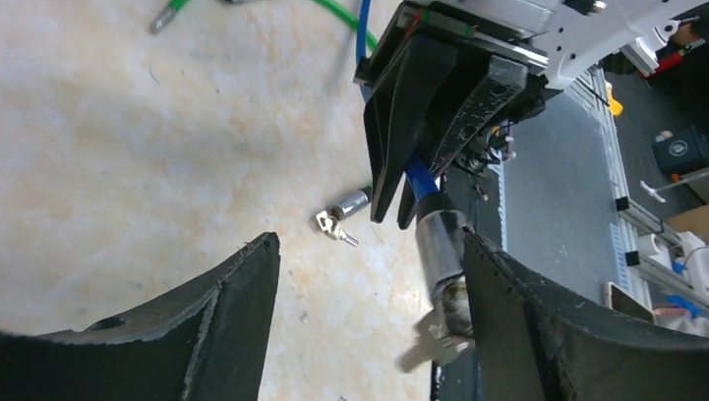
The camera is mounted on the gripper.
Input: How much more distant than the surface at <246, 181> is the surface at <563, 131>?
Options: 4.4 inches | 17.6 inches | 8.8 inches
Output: 17.6 inches
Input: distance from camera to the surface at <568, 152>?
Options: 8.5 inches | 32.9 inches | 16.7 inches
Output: 32.9 inches
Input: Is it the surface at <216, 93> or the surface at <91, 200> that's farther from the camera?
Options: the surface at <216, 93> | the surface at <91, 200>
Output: the surface at <216, 93>
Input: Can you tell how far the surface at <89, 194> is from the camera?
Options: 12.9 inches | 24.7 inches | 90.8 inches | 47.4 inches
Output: 12.9 inches
